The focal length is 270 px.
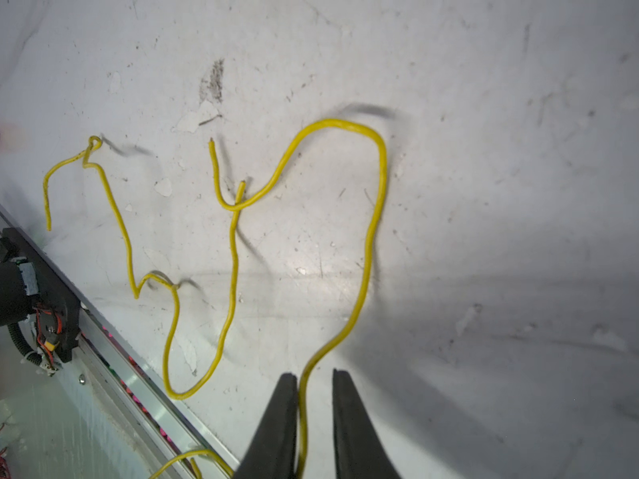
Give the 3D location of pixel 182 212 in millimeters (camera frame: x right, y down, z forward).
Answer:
(-81, -15, 156)

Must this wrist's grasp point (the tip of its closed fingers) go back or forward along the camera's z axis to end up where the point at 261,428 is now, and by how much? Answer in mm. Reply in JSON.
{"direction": "back", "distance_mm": 26}

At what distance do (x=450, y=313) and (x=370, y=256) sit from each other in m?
0.032

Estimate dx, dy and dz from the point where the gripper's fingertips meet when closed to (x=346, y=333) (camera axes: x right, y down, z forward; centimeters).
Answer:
(1.5, -1.3, 1.3)

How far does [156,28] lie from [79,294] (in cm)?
23.7

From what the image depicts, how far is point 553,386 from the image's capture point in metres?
0.081

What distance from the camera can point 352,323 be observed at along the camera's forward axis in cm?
10.8

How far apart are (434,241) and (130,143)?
19.6 centimetres

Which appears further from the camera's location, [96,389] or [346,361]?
[96,389]

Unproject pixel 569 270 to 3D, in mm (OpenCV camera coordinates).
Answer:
(69, 8, 76)

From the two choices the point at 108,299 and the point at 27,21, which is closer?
the point at 108,299

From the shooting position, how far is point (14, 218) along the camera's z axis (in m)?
0.322

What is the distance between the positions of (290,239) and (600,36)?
10.9 cm

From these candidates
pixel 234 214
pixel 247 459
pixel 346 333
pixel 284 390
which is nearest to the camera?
pixel 247 459

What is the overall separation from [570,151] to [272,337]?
0.127 meters

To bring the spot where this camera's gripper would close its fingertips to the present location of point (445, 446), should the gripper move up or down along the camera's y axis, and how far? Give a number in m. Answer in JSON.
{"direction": "down", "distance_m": 0.021}

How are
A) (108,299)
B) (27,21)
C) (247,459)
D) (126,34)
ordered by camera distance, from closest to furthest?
(247,459)
(126,34)
(108,299)
(27,21)

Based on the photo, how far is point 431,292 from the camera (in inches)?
3.72

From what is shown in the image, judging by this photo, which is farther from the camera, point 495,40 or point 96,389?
point 96,389

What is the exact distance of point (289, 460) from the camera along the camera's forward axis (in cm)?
7.2

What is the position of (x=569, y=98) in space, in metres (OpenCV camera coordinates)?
(0.066, -0.035, 0.072)

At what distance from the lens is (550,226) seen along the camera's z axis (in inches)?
3.03

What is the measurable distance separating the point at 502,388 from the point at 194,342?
0.155 metres

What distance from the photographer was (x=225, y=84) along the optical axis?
0.422 feet

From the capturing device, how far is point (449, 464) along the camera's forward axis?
9.9cm

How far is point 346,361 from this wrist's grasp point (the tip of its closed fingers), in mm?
24

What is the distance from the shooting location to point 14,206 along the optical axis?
12.56 inches
